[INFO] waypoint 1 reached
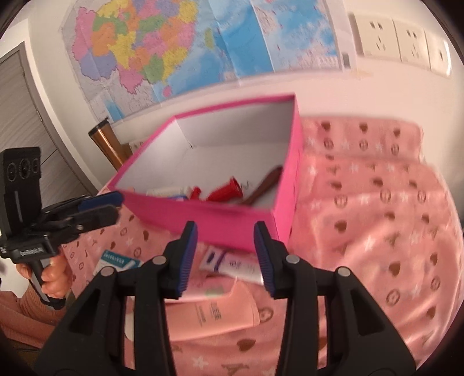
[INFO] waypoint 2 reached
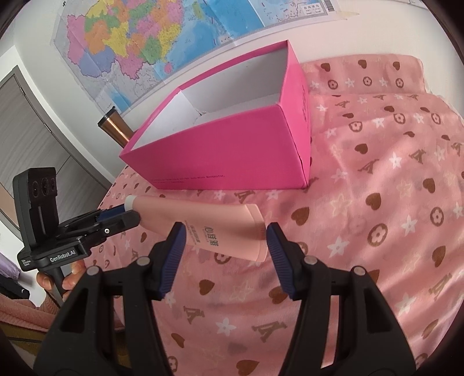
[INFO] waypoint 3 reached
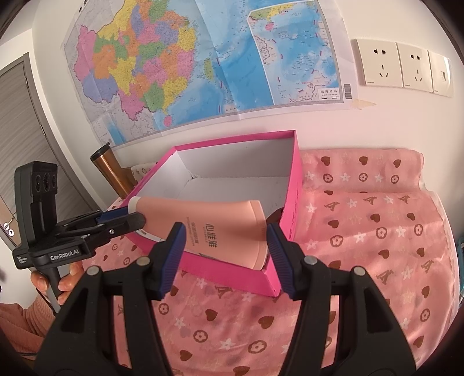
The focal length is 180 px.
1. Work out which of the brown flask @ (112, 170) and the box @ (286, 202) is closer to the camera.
The box
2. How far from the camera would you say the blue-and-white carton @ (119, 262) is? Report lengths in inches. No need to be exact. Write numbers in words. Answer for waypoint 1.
Ten inches
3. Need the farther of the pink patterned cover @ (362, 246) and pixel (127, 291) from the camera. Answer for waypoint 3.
The pink patterned cover @ (362, 246)
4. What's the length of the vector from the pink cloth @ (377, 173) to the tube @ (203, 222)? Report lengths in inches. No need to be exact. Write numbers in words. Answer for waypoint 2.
Seven inches
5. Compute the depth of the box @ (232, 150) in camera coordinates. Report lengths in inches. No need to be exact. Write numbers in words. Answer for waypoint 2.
Seven inches
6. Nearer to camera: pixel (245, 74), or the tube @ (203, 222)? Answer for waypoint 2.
The tube @ (203, 222)
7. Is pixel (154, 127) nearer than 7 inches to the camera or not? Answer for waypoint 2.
No
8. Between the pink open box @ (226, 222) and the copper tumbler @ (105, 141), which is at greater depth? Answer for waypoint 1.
The copper tumbler
